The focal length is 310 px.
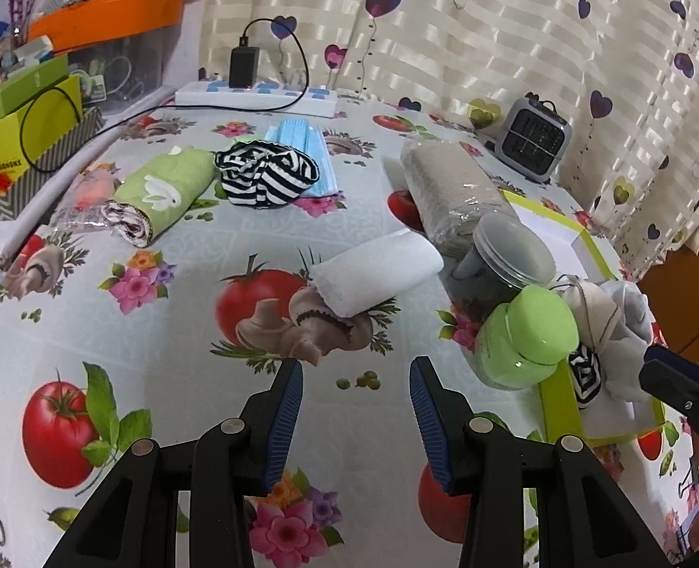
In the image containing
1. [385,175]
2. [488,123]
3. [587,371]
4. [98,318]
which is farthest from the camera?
[488,123]

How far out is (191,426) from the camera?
0.449 ft

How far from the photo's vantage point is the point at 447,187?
239 millimetres

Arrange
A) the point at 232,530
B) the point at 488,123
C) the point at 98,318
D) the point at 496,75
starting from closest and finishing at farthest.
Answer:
the point at 232,530 → the point at 98,318 → the point at 496,75 → the point at 488,123

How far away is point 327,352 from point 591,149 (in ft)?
2.357

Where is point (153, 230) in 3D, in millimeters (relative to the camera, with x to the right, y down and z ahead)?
(-141, -38, 192)

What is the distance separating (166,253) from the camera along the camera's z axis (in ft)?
0.666

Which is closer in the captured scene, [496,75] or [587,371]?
[587,371]

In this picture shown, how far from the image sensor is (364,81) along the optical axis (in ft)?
1.639

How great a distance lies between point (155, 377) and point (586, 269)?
45.4 cm

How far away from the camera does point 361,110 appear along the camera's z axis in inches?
19.08

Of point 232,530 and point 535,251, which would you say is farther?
point 535,251

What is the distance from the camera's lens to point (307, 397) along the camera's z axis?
0.164 meters

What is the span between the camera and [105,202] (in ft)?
0.582

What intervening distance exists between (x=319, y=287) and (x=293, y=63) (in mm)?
489

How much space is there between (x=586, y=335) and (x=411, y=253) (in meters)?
0.159

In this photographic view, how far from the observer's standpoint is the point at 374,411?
16.7cm

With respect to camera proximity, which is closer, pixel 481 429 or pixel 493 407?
pixel 481 429

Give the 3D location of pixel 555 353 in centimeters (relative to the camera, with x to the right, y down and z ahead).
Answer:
(11.9, 4.0, 15.0)

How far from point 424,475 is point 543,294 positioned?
13.0 centimetres

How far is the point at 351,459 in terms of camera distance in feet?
0.480

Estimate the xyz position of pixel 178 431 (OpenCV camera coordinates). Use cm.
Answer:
(-9.0, 7.7, 13.3)

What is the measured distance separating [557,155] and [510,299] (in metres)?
0.409
